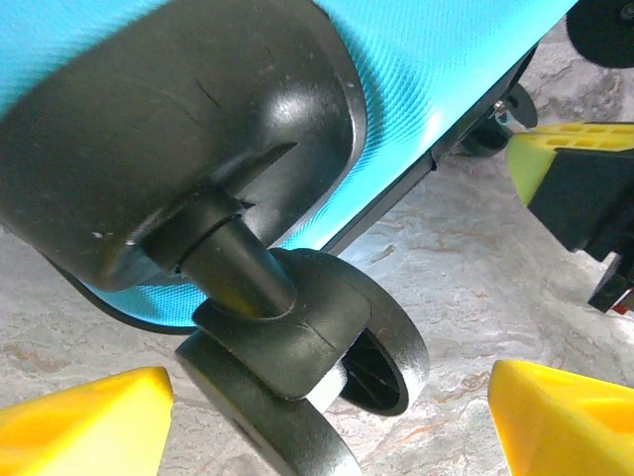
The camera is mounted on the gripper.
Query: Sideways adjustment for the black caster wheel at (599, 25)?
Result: Around 14 centimetres right.
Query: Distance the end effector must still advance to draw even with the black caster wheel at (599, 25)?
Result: I'd say 15 centimetres.
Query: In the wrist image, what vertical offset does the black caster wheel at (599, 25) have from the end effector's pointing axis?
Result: Roughly 8 centimetres up.
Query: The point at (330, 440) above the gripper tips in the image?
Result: No.
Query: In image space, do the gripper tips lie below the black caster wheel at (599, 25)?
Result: Yes.
